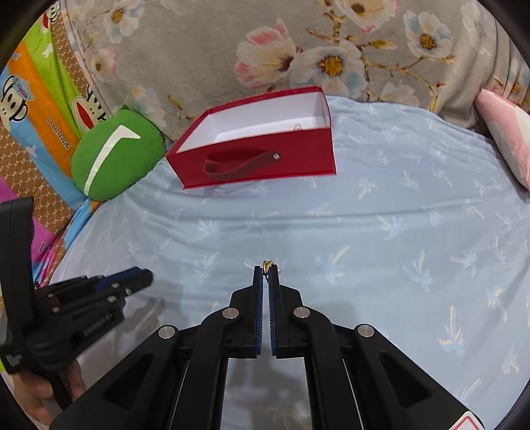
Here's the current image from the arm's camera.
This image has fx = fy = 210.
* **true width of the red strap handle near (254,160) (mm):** 47
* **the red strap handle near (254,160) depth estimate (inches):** 13.2
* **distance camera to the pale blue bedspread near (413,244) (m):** 0.207
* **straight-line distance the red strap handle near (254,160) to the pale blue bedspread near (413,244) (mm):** 273
